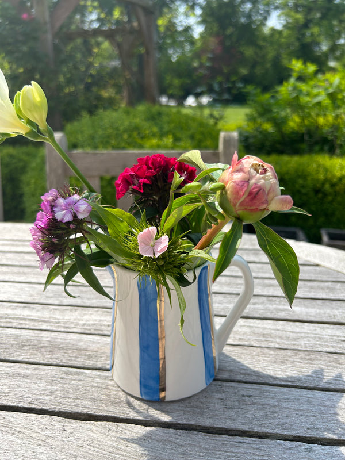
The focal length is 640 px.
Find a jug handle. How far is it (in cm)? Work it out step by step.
Location: (238, 304)
Edge pixels: (219, 352), (246, 263)
Span in the image = √((246 − 219)² + (352 − 263)²) = 93 px
True span ≈ 8.4 cm
Depth = focal length × true span / span in the image = 640 × 8.4 / 93 = 57.8 cm
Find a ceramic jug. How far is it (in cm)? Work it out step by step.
Location: (161, 336)
Edge pixels: (117, 382), (246, 263)
Span in the image = √((246 − 117)² + (382 − 263)²) = 176 px
True span ≈ 14.9 cm
Depth = focal length × true span / span in the image = 640 × 14.9 / 176 = 54.2 cm
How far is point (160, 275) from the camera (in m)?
0.485
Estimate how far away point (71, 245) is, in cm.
50.0
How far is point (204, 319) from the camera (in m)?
0.552
